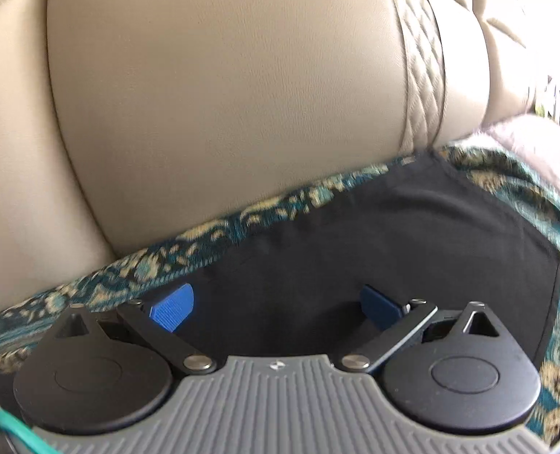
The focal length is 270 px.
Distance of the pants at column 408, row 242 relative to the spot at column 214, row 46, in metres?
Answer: 0.181 m or so.
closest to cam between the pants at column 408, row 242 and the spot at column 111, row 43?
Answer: The spot at column 111, row 43 is nearer.
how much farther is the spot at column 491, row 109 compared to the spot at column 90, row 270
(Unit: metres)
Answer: Approximately 0.253 m.
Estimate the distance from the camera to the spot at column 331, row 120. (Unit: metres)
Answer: Maybe 0.195 m.
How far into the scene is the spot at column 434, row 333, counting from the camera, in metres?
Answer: I'd estimate 0.075 m.
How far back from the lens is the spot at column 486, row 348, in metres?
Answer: Somewhere near 0.051 m.
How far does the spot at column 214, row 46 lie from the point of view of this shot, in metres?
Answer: Around 0.137 m.
